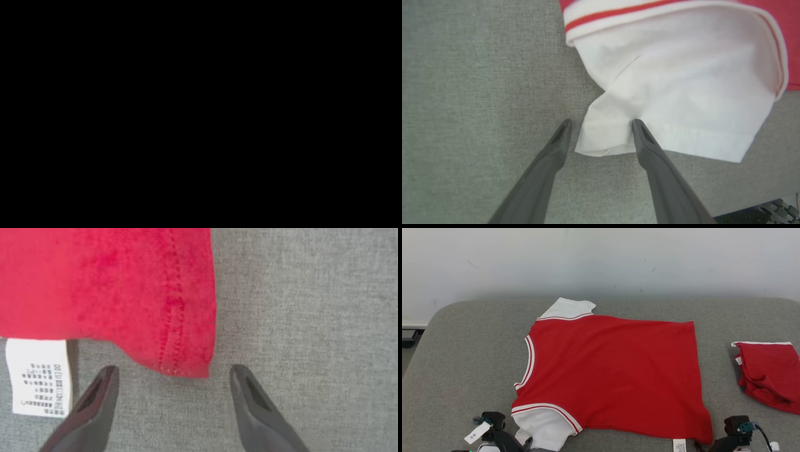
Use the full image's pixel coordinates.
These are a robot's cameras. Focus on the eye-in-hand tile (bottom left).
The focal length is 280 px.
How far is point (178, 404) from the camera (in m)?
0.110
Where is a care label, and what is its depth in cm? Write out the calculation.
Pixel: (38, 376)
Edges: (39, 416), (40, 341)
Apparent size = sqrt((40 - 39)^2 + (416 - 341)^2) = 75 px
Real size: about 3.1 cm
Distance from the camera = focal length * real size / apparent size = 280 * 3.1 / 75 = 11.6 cm
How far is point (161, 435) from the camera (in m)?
0.113
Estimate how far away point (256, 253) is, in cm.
10.7
